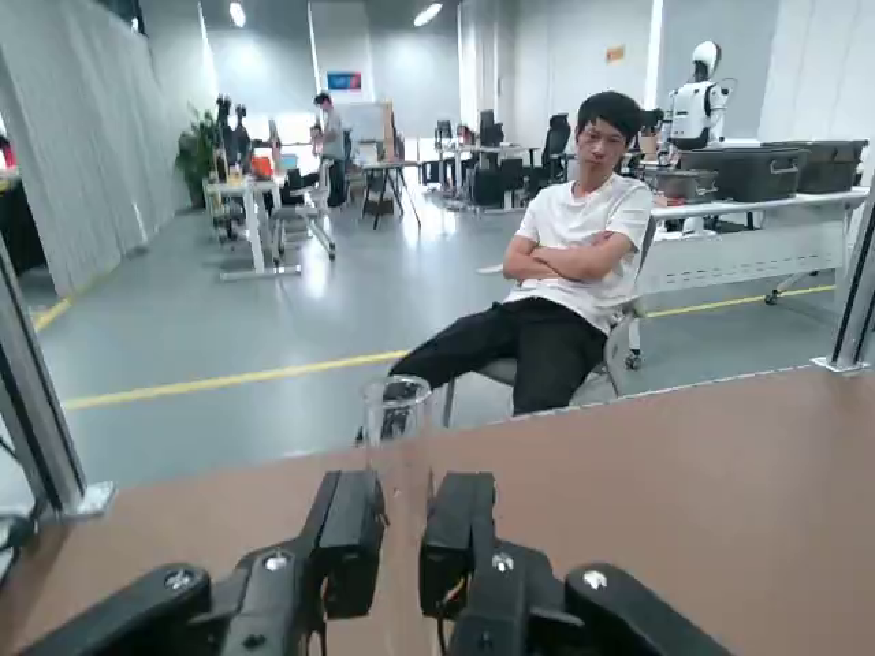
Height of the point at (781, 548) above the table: 0 cm.
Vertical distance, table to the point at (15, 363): 19 cm.
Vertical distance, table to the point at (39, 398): 15 cm.
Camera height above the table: 41 cm.
